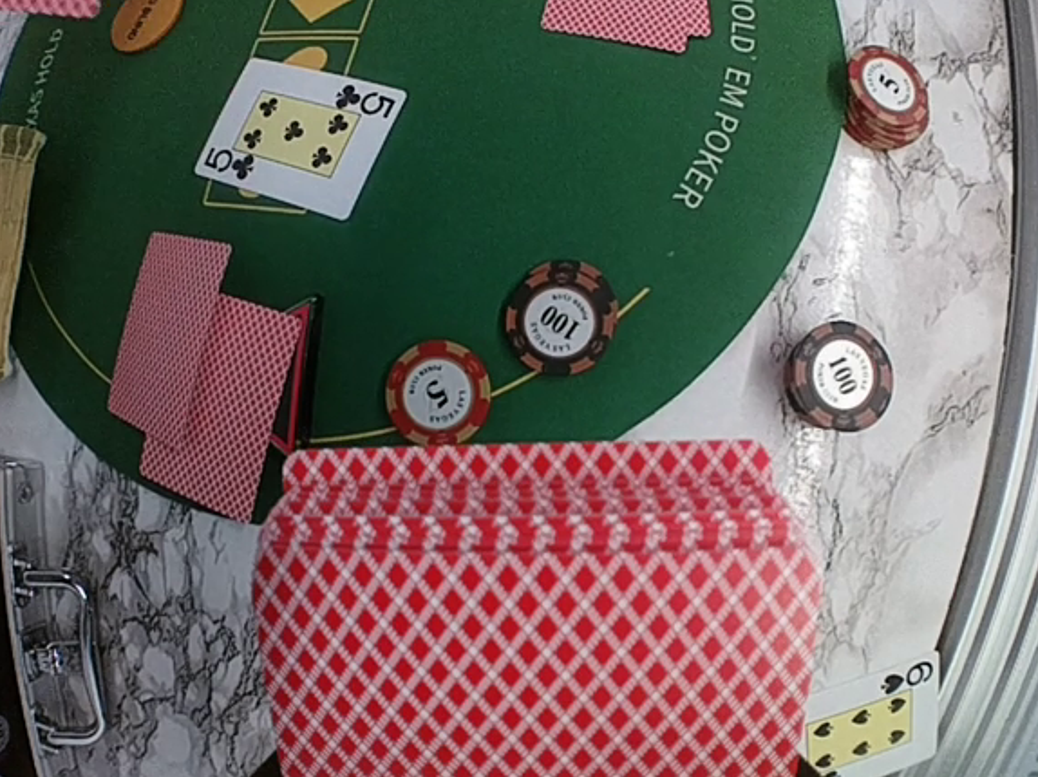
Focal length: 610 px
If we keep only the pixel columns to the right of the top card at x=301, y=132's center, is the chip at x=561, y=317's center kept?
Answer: yes
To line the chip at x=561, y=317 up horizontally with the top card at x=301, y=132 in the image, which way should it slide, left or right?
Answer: left
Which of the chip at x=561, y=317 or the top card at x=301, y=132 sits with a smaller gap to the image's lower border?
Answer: the chip
